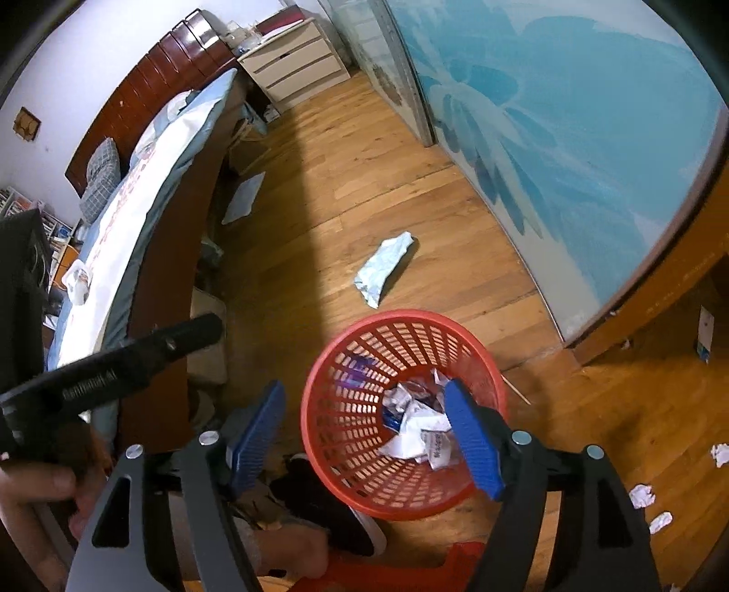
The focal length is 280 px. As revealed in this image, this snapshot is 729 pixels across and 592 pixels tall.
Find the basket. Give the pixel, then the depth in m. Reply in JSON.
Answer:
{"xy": [355, 456], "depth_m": 0.407}

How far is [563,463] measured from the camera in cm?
6.3

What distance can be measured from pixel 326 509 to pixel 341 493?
227mm

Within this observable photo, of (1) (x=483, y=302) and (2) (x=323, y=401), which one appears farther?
(1) (x=483, y=302)

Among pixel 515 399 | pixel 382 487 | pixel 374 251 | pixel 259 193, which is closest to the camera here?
pixel 382 487

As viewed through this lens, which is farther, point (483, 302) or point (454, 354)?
point (483, 302)

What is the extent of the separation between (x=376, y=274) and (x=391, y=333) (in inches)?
11.28

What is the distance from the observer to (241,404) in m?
0.718

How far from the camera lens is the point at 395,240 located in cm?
68.4

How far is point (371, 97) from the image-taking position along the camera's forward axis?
42.14 inches

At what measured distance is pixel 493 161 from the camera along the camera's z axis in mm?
459

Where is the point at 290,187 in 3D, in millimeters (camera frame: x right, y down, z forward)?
(-287, -482, 979)

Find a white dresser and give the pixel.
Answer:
(295, 63)

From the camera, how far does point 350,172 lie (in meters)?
0.883

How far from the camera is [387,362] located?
0.489m

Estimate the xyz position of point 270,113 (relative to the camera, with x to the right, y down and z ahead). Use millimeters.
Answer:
(-597, -1257, 1369)

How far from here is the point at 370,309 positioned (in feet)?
2.191

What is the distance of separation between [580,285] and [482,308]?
0.806ft

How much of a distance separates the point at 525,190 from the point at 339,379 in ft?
1.459
